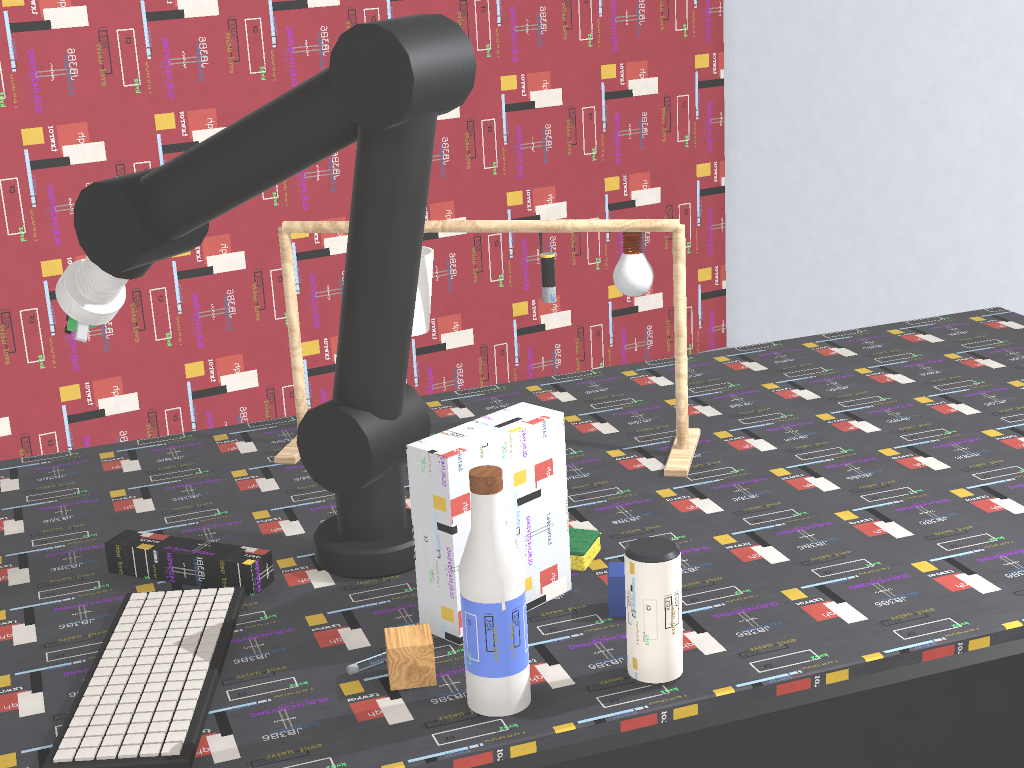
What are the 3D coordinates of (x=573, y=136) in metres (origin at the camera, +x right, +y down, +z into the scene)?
(0.210, -0.844, 5.187)

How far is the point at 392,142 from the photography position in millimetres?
1544

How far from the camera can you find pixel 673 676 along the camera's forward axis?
1441mm

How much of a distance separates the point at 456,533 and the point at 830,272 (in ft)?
12.452

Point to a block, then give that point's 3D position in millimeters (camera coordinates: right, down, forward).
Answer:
(410,656), at (-97, 260, 1453)

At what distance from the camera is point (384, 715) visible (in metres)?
1.416

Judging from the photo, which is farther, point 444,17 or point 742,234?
point 742,234

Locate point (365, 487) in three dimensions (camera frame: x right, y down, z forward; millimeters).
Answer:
(-164, 116, 1700)

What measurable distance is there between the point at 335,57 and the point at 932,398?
1.094 m

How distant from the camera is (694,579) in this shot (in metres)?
1.662

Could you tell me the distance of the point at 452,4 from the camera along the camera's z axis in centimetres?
485.9

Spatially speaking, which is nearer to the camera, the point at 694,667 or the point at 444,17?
the point at 694,667

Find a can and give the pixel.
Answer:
[653, 610]

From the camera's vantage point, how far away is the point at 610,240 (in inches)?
211.04

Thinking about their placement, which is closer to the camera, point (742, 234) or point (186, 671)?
point (186, 671)

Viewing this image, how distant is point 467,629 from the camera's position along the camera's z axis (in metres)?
1.391

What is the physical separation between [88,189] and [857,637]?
972 mm

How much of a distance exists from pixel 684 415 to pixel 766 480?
14.6 centimetres

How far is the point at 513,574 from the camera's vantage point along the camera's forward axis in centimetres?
136.9
